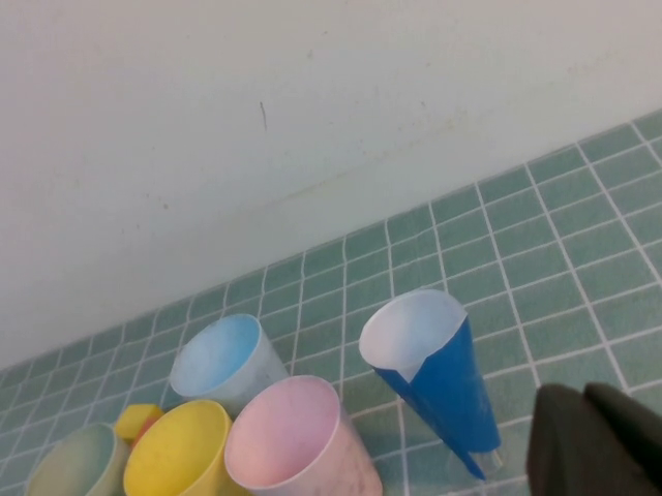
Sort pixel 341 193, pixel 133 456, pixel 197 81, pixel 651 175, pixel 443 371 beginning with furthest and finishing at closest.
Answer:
pixel 341 193 → pixel 197 81 → pixel 651 175 → pixel 133 456 → pixel 443 371

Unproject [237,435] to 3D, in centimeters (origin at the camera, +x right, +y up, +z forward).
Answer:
(-5.1, -10.6, 37.2)

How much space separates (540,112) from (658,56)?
0.10 meters

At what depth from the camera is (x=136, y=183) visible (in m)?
0.59

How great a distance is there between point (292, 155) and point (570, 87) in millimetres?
239

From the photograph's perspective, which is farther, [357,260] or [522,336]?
[357,260]

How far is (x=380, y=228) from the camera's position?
584 millimetres

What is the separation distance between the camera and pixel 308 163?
56.5 centimetres

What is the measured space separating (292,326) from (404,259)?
0.369ft

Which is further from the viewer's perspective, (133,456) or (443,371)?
(133,456)

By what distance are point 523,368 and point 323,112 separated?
26.9 centimetres

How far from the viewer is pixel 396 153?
554mm

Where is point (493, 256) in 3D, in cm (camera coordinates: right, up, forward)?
(13.2, 0.0, 48.4)

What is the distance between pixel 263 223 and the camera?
0.61 metres

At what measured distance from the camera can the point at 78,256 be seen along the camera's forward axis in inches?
25.59

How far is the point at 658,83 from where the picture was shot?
0.51 m

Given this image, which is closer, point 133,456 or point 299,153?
point 133,456

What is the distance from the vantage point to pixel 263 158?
56.5 centimetres

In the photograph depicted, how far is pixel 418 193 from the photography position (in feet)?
1.90

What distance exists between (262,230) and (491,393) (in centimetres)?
29.9

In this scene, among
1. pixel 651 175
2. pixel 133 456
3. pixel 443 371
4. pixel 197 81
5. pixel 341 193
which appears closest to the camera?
pixel 443 371

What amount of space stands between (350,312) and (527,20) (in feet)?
0.87

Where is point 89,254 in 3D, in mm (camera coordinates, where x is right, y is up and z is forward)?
(-241, 2, 648)
